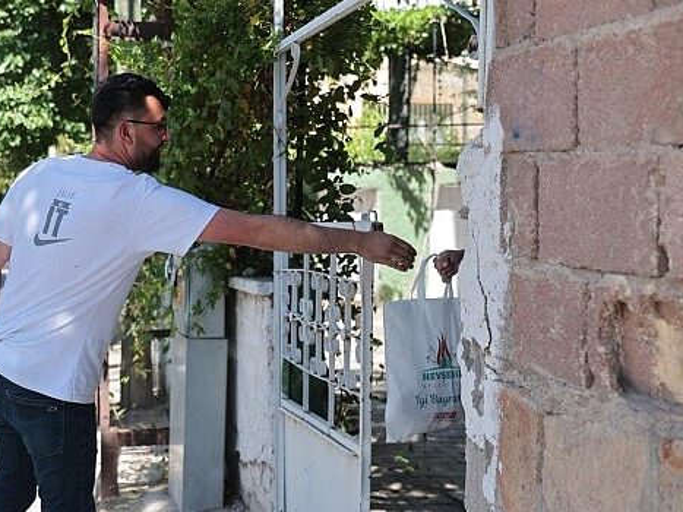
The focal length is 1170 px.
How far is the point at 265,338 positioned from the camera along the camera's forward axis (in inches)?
221

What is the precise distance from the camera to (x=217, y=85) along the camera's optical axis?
18.4 feet

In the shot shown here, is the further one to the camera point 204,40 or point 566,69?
point 204,40

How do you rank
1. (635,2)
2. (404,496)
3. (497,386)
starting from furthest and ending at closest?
1. (404,496)
2. (497,386)
3. (635,2)

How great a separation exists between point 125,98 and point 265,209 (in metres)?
2.11

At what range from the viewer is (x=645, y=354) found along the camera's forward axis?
2.07 meters

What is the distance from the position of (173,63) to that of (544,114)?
399cm

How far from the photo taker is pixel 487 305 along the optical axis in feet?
8.68

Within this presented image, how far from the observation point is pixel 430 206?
16.2 meters

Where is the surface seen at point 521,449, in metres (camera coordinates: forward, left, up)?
(2.44, -0.37, -0.40)

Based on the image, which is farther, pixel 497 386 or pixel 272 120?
pixel 272 120

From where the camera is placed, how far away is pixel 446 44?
1563 centimetres

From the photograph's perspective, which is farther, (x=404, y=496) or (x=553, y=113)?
(x=404, y=496)

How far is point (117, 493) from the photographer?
22.2ft

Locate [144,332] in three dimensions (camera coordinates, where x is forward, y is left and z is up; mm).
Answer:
(7210, 1215, -472)

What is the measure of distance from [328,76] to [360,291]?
5.88 ft

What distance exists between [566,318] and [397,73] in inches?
563

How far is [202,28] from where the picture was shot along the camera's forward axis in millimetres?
5685

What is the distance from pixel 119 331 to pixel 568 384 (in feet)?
22.3

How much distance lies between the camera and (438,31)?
614 inches

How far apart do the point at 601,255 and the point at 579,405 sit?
301 millimetres

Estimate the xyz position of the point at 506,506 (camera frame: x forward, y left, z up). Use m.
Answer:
(2.50, -0.35, -0.54)

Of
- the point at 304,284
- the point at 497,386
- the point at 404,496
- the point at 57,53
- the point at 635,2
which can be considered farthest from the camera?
the point at 57,53
